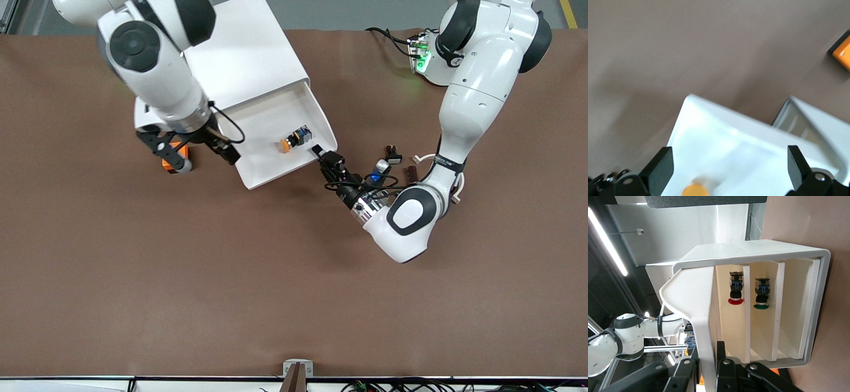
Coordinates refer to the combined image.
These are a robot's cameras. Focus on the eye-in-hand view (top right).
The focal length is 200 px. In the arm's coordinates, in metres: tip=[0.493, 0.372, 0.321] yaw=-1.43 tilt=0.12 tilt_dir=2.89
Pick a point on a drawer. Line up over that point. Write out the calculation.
Drawer: at (732, 153)
Spot straight below the gripper: (743, 72)
Error right in the image: about -0.007 m
Error up in the image: about -0.064 m
Image right, in the arm's axes = (cos(yaw), sin(yaw)) = (cos(-1.43), sin(-1.43)) = (0.140, -0.990)
Image up, in the arm's axes = (-sin(yaw), cos(yaw)) = (0.990, 0.140)
Move = error right * image right + error up * image up = -0.007 * (0.140, -0.990) + (-0.064) * (0.990, 0.140) = (-0.064, -0.002) m
Target = tip + move = (0.493, 0.372) + (-0.064, -0.002) = (0.429, 0.370) m
Length of the move = sqrt((-0.064)^2 + (-0.002)^2) = 0.064 m
Lined up to begin with (within 0.02 m)? 0.064 >= 0.02, so no
